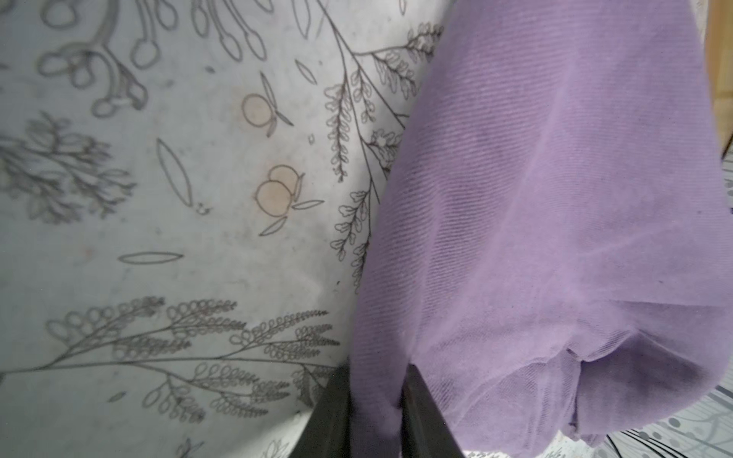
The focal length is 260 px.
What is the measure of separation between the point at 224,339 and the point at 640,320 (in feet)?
0.79

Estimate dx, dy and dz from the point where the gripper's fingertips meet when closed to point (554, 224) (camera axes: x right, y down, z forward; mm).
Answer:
(75, -52, 8)

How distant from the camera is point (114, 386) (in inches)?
2.40

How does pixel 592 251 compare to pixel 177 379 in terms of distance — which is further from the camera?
pixel 592 251

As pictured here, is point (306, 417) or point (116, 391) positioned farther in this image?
point (306, 417)

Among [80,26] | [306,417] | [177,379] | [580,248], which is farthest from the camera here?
[580,248]

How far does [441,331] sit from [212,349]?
0.08m

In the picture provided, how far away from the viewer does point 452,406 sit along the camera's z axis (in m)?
0.12

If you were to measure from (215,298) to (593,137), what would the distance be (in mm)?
130

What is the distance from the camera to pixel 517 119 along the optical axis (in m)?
0.07

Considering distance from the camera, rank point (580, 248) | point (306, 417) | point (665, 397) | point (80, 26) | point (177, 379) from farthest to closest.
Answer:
point (665, 397)
point (580, 248)
point (306, 417)
point (177, 379)
point (80, 26)

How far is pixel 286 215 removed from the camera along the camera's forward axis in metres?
0.07

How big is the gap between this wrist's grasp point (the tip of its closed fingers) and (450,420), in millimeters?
57

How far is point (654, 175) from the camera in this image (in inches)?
3.93

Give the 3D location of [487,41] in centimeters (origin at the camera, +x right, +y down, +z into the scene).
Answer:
(3.2, -4.7, 6.9)

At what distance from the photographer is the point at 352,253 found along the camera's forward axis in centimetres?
8.6

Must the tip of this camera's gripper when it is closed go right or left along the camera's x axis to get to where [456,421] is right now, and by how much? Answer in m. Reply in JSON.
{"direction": "right", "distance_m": 0.043}

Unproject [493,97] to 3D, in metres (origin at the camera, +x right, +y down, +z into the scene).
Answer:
(0.036, -0.035, 0.073)

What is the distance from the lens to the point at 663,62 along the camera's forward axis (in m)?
0.08

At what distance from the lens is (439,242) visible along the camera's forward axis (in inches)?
3.38

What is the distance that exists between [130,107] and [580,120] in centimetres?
12.4

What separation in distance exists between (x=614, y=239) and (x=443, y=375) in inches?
3.73

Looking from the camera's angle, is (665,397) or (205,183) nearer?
(205,183)

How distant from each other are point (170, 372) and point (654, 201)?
0.18 metres

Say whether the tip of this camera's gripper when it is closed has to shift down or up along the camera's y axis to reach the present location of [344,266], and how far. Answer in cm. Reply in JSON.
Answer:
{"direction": "up", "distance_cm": 3.9}

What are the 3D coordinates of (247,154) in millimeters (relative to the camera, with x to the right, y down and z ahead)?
(-30, -17, 63)

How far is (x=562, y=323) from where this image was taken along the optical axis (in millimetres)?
143
